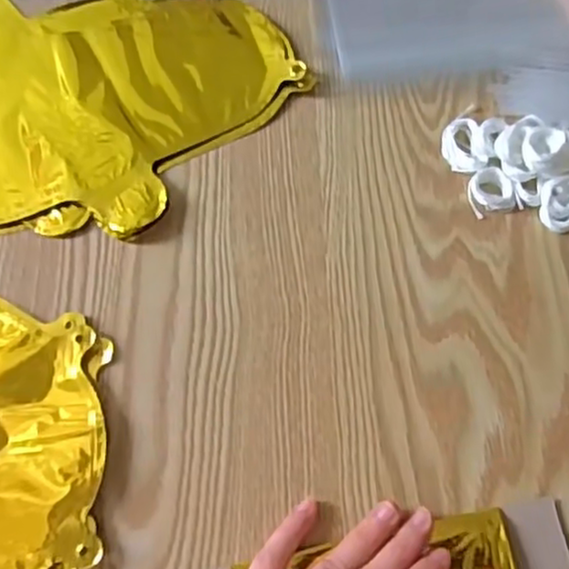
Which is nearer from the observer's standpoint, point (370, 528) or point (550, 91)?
point (370, 528)

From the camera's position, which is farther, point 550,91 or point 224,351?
point 550,91

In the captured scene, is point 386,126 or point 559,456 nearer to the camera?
point 559,456

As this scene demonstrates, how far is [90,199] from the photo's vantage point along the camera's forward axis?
43.0 cm

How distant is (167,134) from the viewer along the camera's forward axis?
0.45 meters

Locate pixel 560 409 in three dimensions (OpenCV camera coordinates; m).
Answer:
(0.153, 0.069, 0.375)

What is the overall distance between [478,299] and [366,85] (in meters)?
0.17

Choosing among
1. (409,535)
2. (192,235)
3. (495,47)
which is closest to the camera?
(409,535)

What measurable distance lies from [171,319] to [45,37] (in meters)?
0.23

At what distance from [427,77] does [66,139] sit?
0.793 ft

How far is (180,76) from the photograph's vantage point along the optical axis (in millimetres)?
464

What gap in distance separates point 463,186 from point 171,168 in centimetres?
18.5

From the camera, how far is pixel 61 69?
0.47 m

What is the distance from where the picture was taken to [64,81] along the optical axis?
46.5 cm

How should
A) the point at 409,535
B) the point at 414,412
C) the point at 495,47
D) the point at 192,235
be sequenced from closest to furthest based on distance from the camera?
the point at 409,535 → the point at 414,412 → the point at 192,235 → the point at 495,47

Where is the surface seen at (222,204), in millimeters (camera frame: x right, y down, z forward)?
(-38, -50, 430)

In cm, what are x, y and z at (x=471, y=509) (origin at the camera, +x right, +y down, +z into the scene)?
(9.7, 11.6, 35.8)

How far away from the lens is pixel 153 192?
425mm

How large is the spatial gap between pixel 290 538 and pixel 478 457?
107 millimetres

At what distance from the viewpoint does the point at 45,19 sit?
491 millimetres

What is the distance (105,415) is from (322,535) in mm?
130

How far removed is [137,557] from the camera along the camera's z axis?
0.36 m

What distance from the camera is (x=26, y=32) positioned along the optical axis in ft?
1.60
